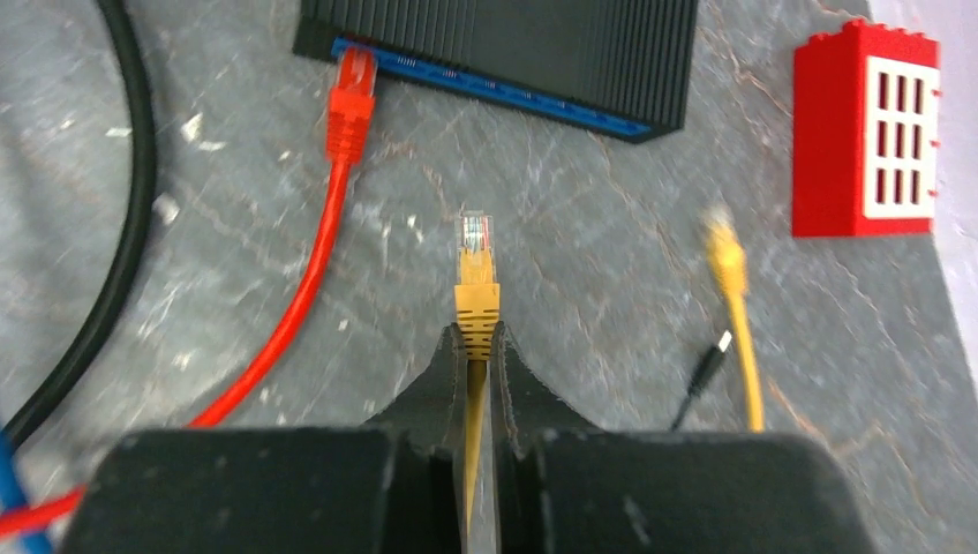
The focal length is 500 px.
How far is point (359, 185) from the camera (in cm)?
16.9
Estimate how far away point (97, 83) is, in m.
0.138
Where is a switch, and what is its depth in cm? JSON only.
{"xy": [508, 58], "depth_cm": 16.0}
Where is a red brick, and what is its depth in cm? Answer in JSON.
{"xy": [859, 127], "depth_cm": 22.6}
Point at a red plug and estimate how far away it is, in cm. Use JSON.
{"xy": [350, 98], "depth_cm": 15.0}
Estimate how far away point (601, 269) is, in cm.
21.1
